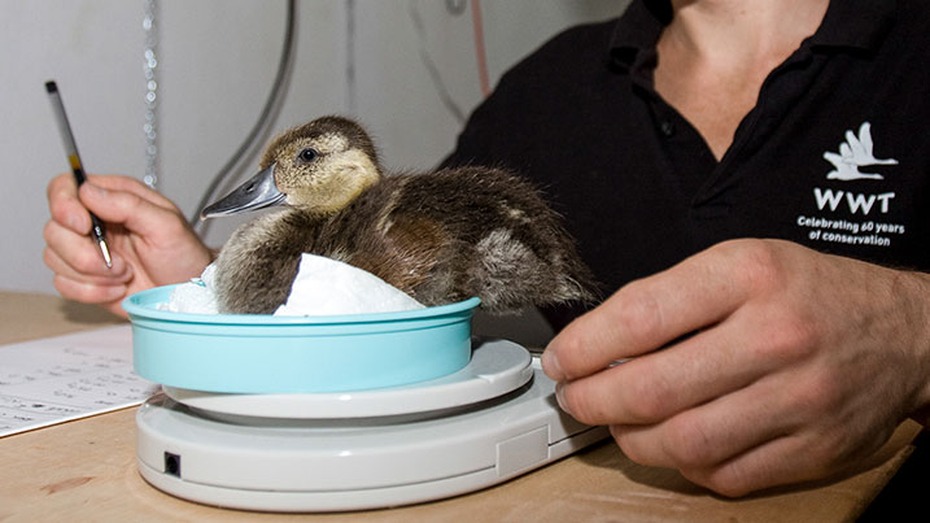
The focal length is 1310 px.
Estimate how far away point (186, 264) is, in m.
0.852
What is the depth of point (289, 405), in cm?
50.7
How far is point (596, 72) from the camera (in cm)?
108.7
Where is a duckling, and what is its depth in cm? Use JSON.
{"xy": [392, 229], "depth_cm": 54.5}
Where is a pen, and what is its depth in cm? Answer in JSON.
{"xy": [75, 164], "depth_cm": 82.6}
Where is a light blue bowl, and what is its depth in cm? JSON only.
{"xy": [296, 348], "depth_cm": 50.1}
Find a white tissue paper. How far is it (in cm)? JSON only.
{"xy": [308, 291], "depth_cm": 51.4}
